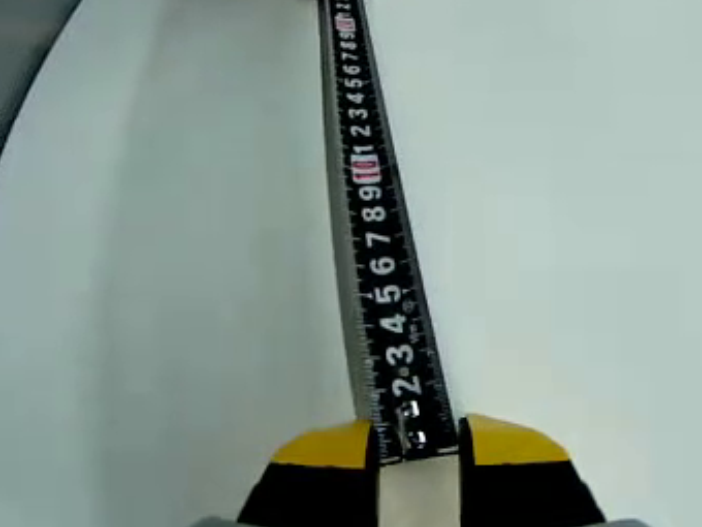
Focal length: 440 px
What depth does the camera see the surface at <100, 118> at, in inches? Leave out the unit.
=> 8.3
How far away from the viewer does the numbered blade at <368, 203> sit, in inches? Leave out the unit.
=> 6.1
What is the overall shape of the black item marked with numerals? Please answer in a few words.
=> A long, narrow strip
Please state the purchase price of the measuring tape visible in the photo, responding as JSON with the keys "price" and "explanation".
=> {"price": null, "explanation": "The purchase price cannot be determined from the photo."}
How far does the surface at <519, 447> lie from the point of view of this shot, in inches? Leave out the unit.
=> 3.5
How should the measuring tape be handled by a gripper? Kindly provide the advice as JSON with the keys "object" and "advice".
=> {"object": "measuring tape", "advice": "Hold it firmly but gently, avoid creasing or twisting it, and keep control of it in case it retracts suddenly."}
